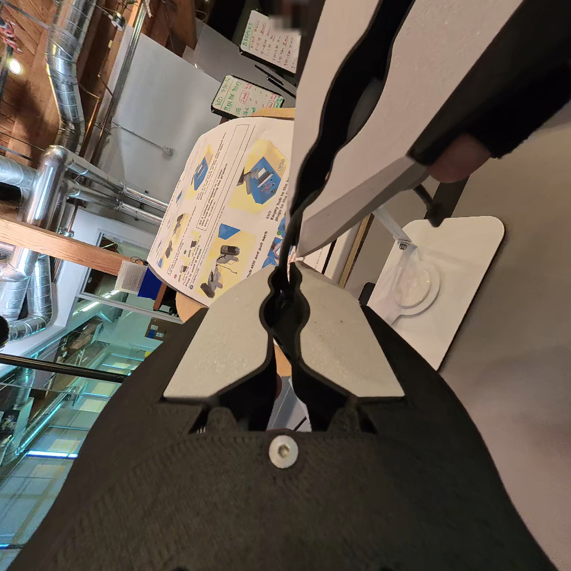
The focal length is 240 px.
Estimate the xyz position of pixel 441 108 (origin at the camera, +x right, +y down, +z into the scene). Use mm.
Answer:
(41, -46, 62)

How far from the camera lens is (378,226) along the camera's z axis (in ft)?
1.652

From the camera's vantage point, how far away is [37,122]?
9.322 feet

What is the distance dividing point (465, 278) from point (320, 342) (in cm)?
30.9

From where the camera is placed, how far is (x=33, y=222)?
2190 millimetres

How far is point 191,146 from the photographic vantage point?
391.4cm

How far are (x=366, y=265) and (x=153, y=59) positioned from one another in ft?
16.481

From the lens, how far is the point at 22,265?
2226 millimetres

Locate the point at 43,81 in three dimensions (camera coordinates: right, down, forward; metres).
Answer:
(-2.820, -2.377, 2.789)

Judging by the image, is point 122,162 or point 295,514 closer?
point 295,514

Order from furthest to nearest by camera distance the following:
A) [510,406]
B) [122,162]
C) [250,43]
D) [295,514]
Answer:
[122,162] → [250,43] → [510,406] → [295,514]

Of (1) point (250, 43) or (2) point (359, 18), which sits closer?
(2) point (359, 18)

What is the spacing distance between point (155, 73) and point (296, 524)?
5.216 m

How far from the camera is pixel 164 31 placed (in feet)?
15.896

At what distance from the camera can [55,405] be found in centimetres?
474.5

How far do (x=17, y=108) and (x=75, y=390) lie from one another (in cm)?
481.0

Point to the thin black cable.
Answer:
(282,290)

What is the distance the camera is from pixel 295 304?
0.105m
